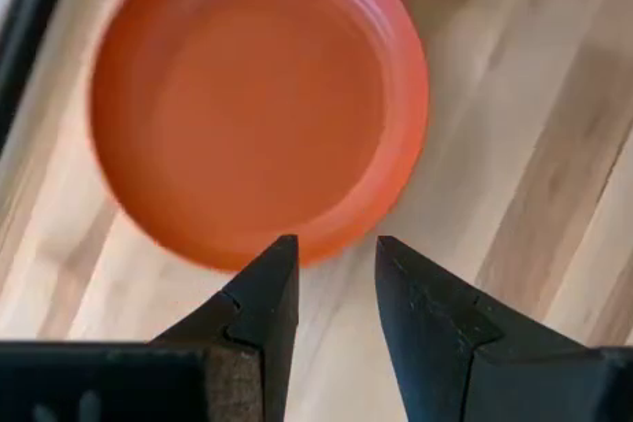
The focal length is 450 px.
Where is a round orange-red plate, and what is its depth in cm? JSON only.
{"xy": [261, 74], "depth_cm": 27.3}
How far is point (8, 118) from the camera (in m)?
0.30
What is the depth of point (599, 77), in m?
0.25
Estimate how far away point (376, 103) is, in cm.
26.1
